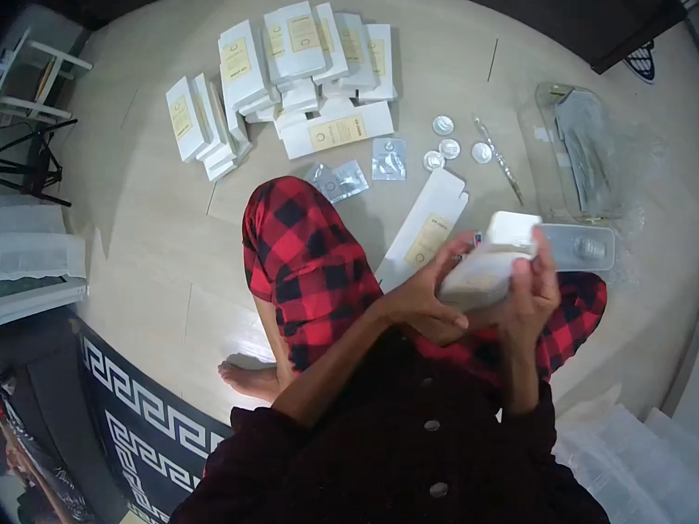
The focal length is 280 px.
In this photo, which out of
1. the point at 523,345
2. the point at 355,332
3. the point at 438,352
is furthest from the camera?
the point at 438,352

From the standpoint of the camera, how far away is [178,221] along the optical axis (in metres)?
0.537

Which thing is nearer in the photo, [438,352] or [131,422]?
[438,352]

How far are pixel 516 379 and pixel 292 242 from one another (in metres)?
0.345

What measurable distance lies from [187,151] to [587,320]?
76.1 cm

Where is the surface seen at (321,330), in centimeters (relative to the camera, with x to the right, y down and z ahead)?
(-3.9, 9.6, 38.7)

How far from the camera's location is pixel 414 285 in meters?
0.333

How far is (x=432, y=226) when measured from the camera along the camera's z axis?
0.476 m

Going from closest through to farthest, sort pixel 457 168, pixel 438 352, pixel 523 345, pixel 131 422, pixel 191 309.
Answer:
pixel 523 345 < pixel 438 352 < pixel 457 168 < pixel 191 309 < pixel 131 422

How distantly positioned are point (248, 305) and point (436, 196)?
41.0 centimetres

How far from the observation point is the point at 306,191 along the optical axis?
430 millimetres

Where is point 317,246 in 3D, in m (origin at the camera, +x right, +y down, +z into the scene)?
(-0.046, -0.022, 0.397)

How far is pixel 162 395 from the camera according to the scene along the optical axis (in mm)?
589

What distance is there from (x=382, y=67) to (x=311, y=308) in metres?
0.442

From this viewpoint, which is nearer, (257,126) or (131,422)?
(257,126)

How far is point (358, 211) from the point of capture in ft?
1.650

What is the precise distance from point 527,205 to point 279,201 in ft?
1.461

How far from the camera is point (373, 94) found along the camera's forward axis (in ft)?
1.446

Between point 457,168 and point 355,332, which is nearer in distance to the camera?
point 355,332

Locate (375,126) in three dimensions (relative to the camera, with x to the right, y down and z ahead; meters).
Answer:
(0.043, -0.239, 0.458)

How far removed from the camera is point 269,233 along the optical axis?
39.8cm

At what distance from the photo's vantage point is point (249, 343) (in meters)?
0.536

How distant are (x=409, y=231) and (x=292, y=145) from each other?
0.264 meters
